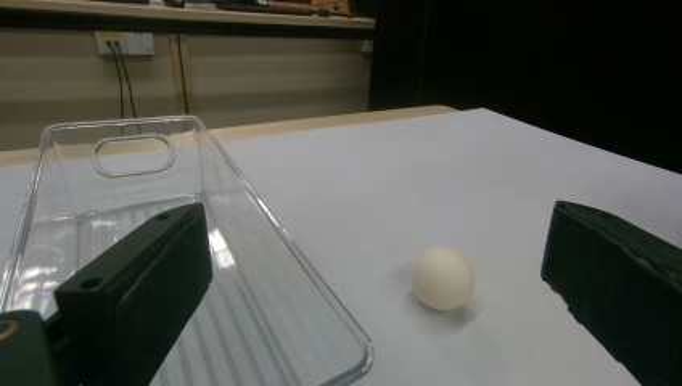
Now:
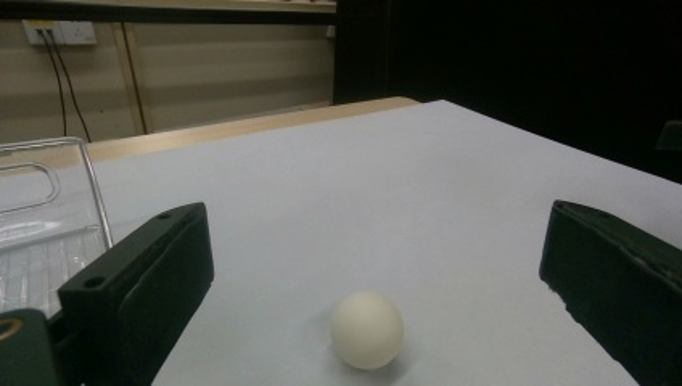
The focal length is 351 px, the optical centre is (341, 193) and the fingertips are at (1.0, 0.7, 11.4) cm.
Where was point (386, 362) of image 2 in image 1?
[460, 304]
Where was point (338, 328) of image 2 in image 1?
[421, 273]
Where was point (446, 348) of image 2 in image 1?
[507, 303]
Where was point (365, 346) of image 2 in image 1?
[445, 287]
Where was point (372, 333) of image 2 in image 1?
[451, 277]
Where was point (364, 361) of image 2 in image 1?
[441, 301]
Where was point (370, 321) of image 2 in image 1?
[449, 267]
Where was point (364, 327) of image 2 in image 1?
[444, 271]
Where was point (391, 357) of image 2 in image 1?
[463, 302]
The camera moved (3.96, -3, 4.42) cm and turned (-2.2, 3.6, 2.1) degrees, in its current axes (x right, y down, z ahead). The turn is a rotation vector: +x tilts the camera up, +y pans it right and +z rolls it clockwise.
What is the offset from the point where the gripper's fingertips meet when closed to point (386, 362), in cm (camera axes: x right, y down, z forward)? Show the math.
Same point in image 1: (460, 304)
Lens distortion: small
Corrected for the turn = (460, 304) rotated by (2.2, -3.6, -2.1) degrees = (438, 283)
Parallax in y = 283 - 362 = -79 px
Pixels from centre = 283 - 193 = 90 px
Depth = (focal length * move down - pixels from centre * move ahead) / parallax = (351 * (-3) - 90 * 4.42) / (-79) = (-1053 - 397.8) / (-79) = -1450.8 / (-79) = 18.4 cm
Right of the camera = (x - centre x) * depth / focal length = (386 - 341) * 18.4 / 351 = 2.4 cm
Down from the camera = (y - centre y) * depth / focal length = (362 - 193) * 18.4 / 351 = 8.9 cm
Offset = (right, down, depth) - fingertips = (2.4, 8.9, 18.4) - (1.0, 0.7, 11.4) = (1.4, 8.2, 7.0) cm
Between the fingers? no
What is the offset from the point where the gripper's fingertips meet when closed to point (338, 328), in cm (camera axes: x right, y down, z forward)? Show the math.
Same point in image 1: (421, 273)
Lens distortion: small
Corrected for the turn = (421, 273) rotated by (2.2, -3.6, -2.1) degrees = (400, 256)
Parallax in y = 256 - 328 = -72 px
Pixels from centre = 256 - 193 = 63 px
Depth = (focal length * move down - pixels from centre * move ahead) / parallax = (351 * (-3) - 63 * 4.42) / (-72) = (-1053 - 278.46) / (-72) = -1331.46 / (-72) = 18.5 cm
Right of the camera = (x - centre x) * depth / focal length = (338 - 341) * 18.5 / 351 = -0.2 cm
Down from the camera = (y - centre y) * depth / focal length = (328 - 193) * 18.5 / 351 = 7.1 cm
Offset = (right, down, depth) - fingertips = (-0.2, 7.1, 18.5) - (1.0, 0.7, 11.4) = (-1.2, 6.4, 7.1) cm
Between the fingers? no
